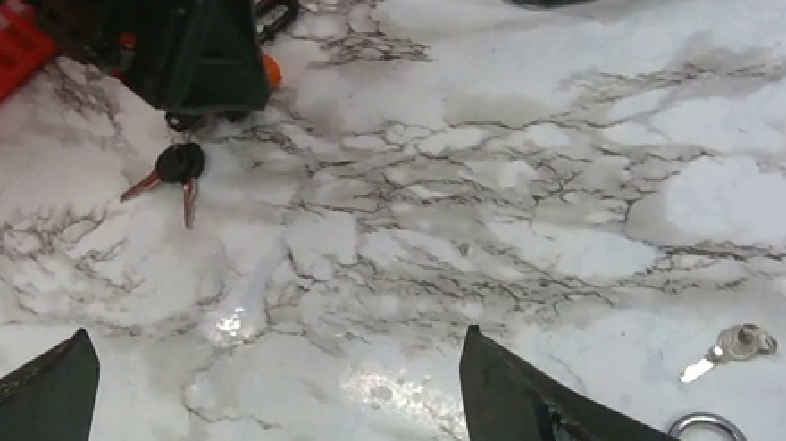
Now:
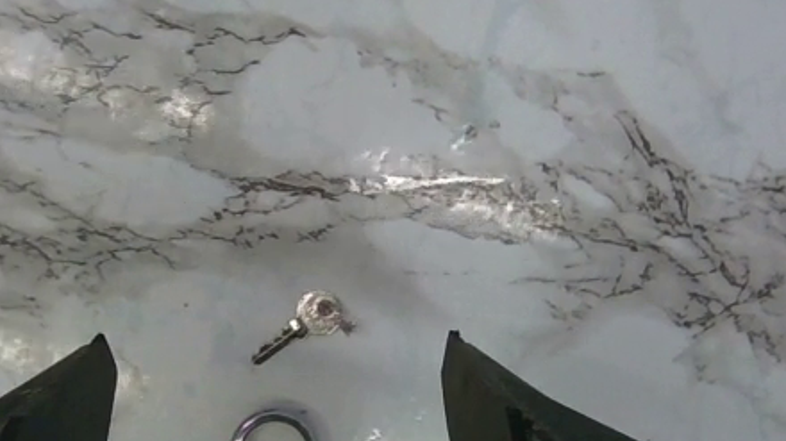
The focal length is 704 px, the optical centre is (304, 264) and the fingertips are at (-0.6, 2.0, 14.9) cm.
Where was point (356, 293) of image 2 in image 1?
[770, 329]
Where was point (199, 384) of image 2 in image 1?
[634, 394]
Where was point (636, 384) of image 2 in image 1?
out of view
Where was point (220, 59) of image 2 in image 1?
[649, 172]
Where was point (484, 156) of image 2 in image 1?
out of view
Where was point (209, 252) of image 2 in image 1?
[642, 296]
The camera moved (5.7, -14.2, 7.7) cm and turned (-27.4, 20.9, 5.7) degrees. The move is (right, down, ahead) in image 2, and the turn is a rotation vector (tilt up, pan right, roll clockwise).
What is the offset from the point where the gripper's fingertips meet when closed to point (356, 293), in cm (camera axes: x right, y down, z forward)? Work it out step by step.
In image 1: (770, 329)
Lens distortion: small
Without the rotation = (770, 329) rotated by (27.4, -20.9, -5.7) degrees = (468, -41)
Shift in y = -41 - 293 = -334 px
Pixels from centre = -41 - 264 = -305 px
Depth = (focal length * move down - pixels from centre * move ahead) / shift = (704 * (-14.2) - (-305) * 7.7) / (-334) = (-9996.8 - (-2348.5)) / (-334) = -7648.3 / (-334) = 22.9 cm
Right of the camera = (x - centre x) * depth / focal length = (356 - 304) * 22.9 / 704 = 1.7 cm
Down from the camera = (y - centre y) * depth / focal length = (293 - 264) * 22.9 / 704 = 0.9 cm
Offset = (right, down, depth) - fingertips = (1.7, 0.9, 22.9) - (-0.6, 2.0, 14.9) = (2.3, -1.1, 8.0) cm
Would closing now pinch that exact spot? no
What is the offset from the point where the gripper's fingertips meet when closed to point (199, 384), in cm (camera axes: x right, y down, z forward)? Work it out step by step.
In image 1: (634, 394)
Lens distortion: small
Without the rotation = (634, 394) rotated by (27.4, -20.9, -5.7) degrees = (352, 31)
Shift in y = 31 - 384 = -353 px
Pixels from centre = 31 - 264 = -233 px
Depth = (focal length * move down - pixels from centre * move ahead) / shift = (704 * (-14.2) - (-233) * 7.7) / (-353) = (-9996.8 - (-1794.1)) / (-353) = -8202.7 / (-353) = 23.2 cm
Right of the camera = (x - centre x) * depth / focal length = (199 - 304) * 23.2 / 704 = -3.5 cm
Down from the camera = (y - centre y) * depth / focal length = (384 - 264) * 23.2 / 704 = 4.0 cm
Offset = (right, down, depth) - fingertips = (-3.5, 4.0, 23.2) - (-0.6, 2.0, 14.9) = (-2.9, 2.0, 8.3) cm
Would closing now pinch that exact spot? no
